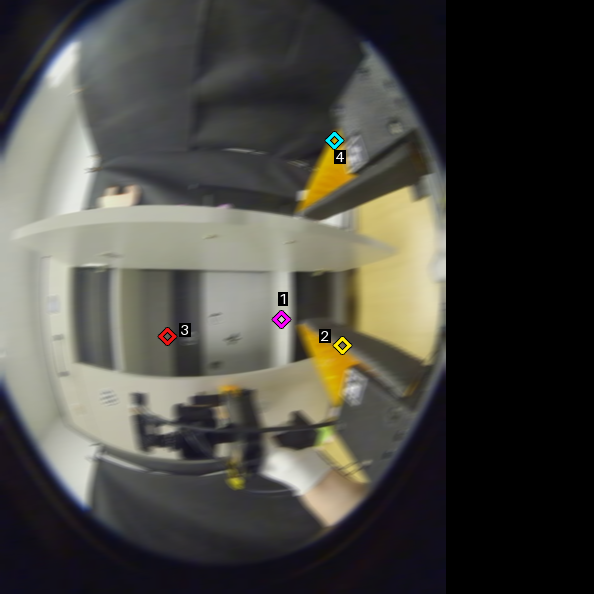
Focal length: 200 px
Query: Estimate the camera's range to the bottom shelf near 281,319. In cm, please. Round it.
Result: Close to 53 centimetres.
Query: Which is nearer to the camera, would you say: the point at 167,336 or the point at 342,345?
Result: The point at 342,345 is closer.
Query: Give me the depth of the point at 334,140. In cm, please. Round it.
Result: About 7 centimetres from the camera.
